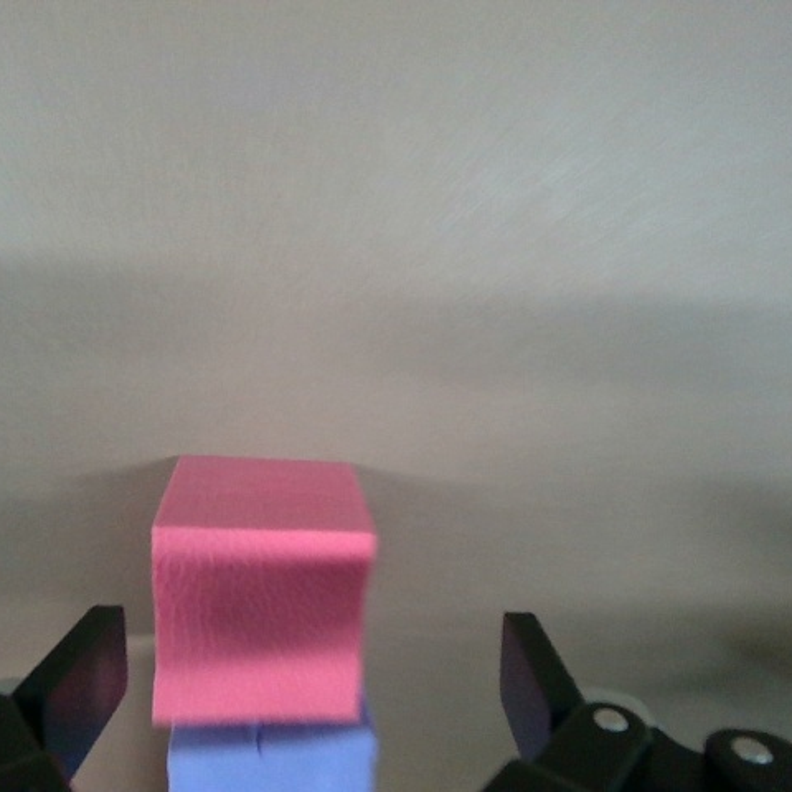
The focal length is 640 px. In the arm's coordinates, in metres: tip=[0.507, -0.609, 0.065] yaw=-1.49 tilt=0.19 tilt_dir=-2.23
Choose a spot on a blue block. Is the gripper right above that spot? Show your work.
Blue block: pixel (259, 758)
Where the gripper would land: (312, 625)
Gap right in the image ≈ -0.016 m
Gap up in the image ≈ -0.045 m
Image right, in the arm's axes = (cos(yaw), sin(yaw)) = (cos(-1.49), sin(-1.49)) = (0.081, -0.997)
Image up, in the arm's axes = (-sin(yaw), cos(yaw)) = (0.997, 0.081)
Move = gap right × image right + gap up × image up = -0.016 × (0.081, -0.997) + (-0.045) × (0.997, 0.081) = (-0.046, 0.012) m
Target = tip + move = (0.507, -0.609) + (-0.046, 0.012) = (0.461, -0.597) m
Distance to move = √((-0.046)² + 0.012²) = 0.048 m
Lined up (within 0.02 m)? 0.048 ≥ 0.02, so no
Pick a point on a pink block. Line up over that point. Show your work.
Pink block: pixel (263, 543)
Where the gripper would land: (312, 625)
Gap right in the image ≈ -0.012 m
Gap up in the image ≈ 0.025 m
Image right, in the arm's axes = (cos(yaw), sin(yaw)) = (cos(-1.49), sin(-1.49)) = (0.081, -0.997)
Image up, in the arm's axes = (-sin(yaw), cos(yaw)) = (0.997, 0.081)
Move = gap right × image right + gap up × image up = -0.012 × (0.081, -0.997) + 0.025 × (0.997, 0.081) = (0.024, 0.014) m
Target = tip + move = (0.507, -0.609) + (0.024, 0.014) = (0.531, -0.595) m
Distance to move = √(0.024² + 0.014²) = 0.028 m
Lined up to begin with (within 0.02 m)? 0.028 ≥ 0.02, so no
